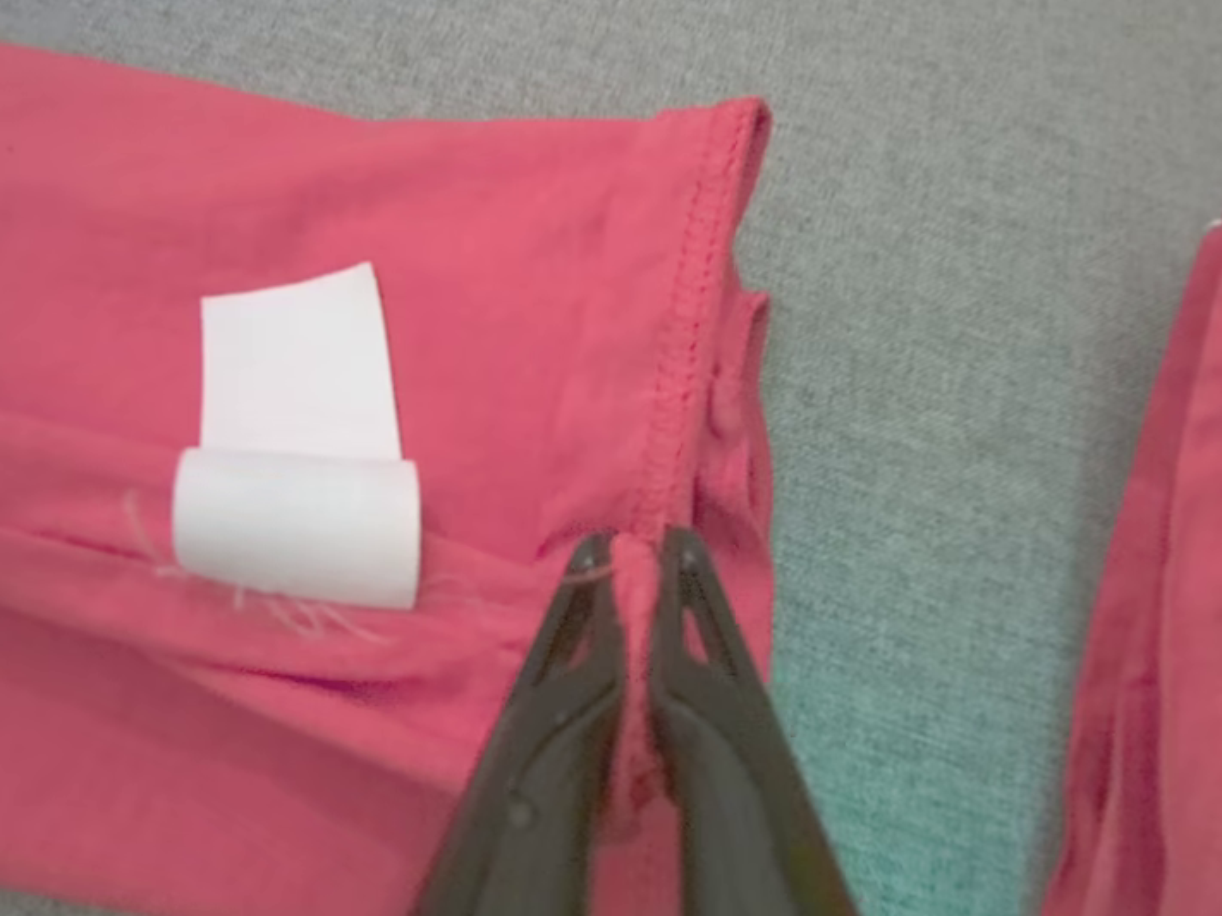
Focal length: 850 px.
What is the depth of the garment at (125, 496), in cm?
13.6
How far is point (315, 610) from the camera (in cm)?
10.7
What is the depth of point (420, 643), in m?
0.11
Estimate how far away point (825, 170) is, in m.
0.16
